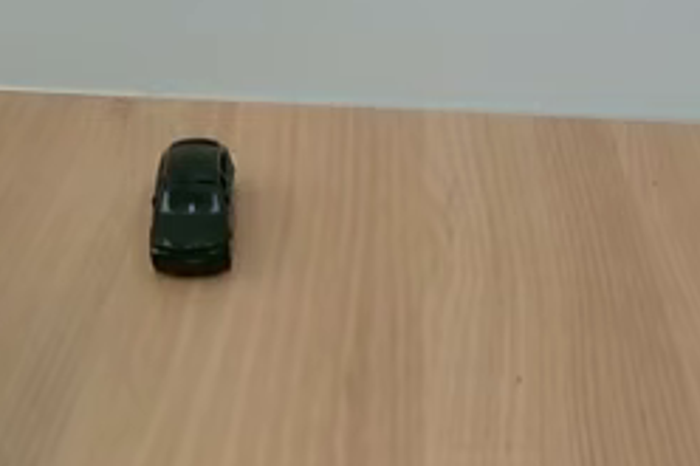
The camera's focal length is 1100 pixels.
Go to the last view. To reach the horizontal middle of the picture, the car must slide right.
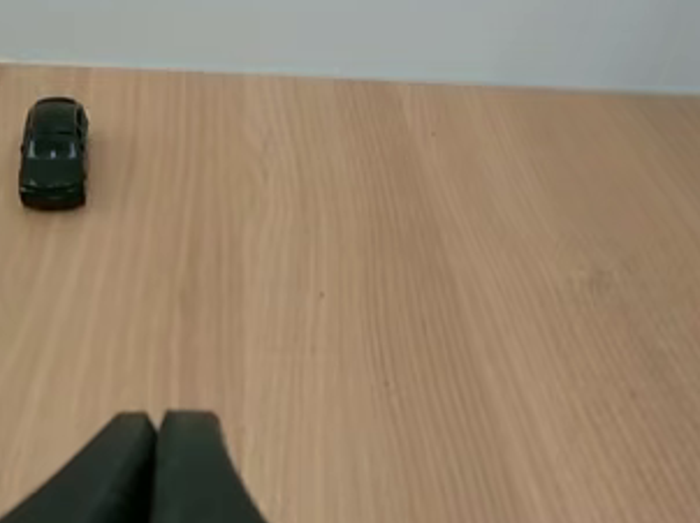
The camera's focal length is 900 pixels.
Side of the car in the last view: left.
